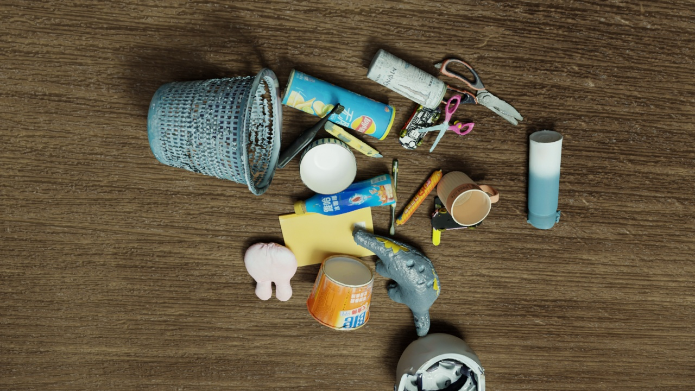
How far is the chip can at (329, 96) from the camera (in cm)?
95.7
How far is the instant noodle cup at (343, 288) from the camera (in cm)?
112.8
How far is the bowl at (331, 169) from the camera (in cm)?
101.8
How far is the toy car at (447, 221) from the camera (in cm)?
111.9
